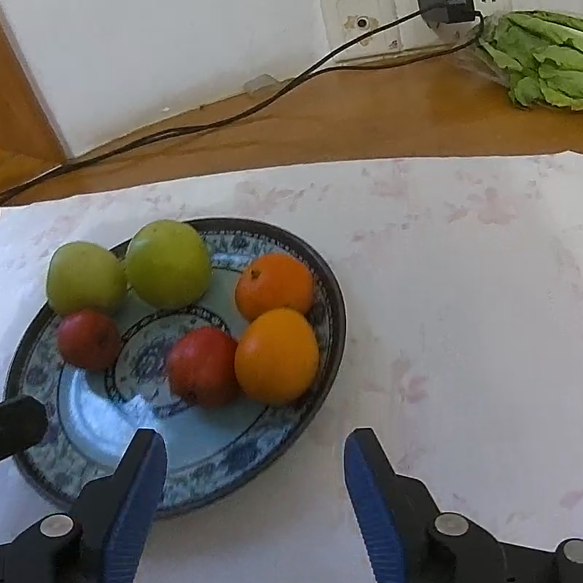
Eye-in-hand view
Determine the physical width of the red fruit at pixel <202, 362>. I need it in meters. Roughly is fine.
0.03 meters
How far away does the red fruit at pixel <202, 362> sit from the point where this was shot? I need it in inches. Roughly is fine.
7 inches
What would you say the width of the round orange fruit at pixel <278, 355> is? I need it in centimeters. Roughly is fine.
3 centimeters
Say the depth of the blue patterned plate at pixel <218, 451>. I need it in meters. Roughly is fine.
0.17 meters
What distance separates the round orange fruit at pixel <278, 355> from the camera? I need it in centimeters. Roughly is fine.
16 centimeters
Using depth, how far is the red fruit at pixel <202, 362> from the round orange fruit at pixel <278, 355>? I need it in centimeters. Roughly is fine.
3 centimeters
